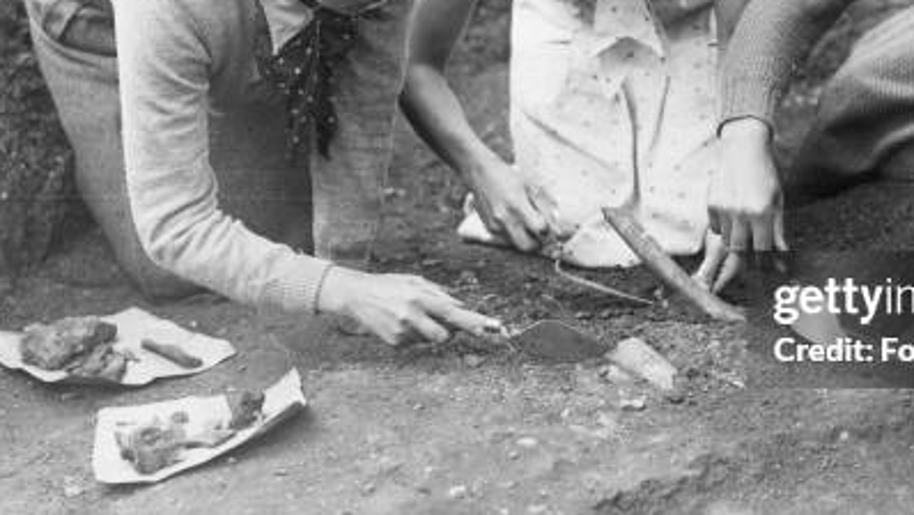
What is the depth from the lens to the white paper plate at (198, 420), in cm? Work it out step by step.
Edges: (91, 450), (306, 405)
Physical size across the line of sight ~ 35.4 cm
Size in the image = sqrt((306 - 91)**2 + (450 - 405)**2) = 220 px
Focal length ~ 1840 px
Depth = focal length * physical size / size in the image = 1840 * 35.4 / 220 = 296.1 cm
